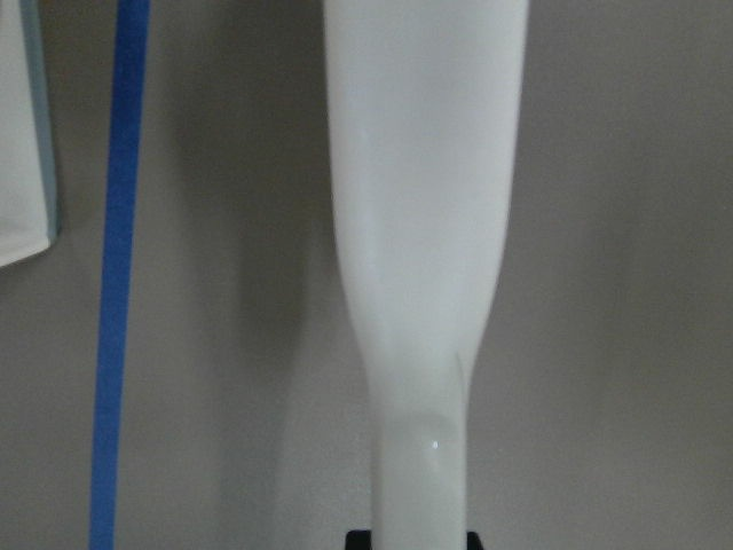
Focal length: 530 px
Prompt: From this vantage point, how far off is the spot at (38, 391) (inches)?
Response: I'd say 8.1 in.

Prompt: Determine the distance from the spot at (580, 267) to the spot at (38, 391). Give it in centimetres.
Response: About 22.9 cm.

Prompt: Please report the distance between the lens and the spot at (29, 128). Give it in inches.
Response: Maybe 7.0 in.

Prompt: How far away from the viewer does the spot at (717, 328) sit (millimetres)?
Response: 258 mm from the camera.

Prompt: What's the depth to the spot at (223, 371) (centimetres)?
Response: The spot at (223, 371) sits about 21.7 cm away.

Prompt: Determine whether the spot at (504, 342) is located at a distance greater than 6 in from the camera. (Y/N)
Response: Y

